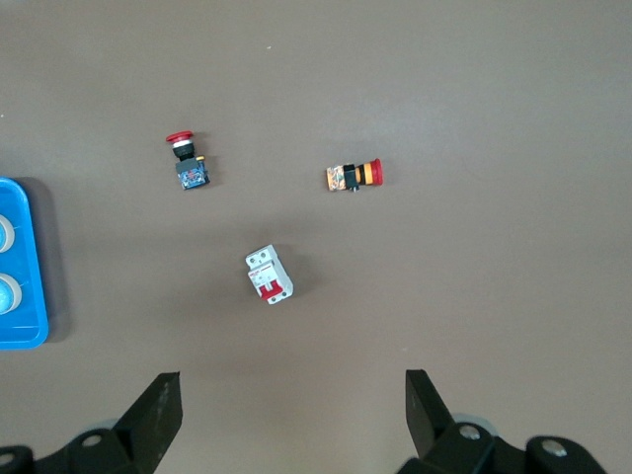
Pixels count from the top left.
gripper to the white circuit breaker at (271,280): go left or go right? left
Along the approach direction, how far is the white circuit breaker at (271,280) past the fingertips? 14.0 in
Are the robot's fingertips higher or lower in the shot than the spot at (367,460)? higher
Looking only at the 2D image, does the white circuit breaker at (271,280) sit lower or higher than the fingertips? higher
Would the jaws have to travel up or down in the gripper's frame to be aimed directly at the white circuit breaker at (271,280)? down
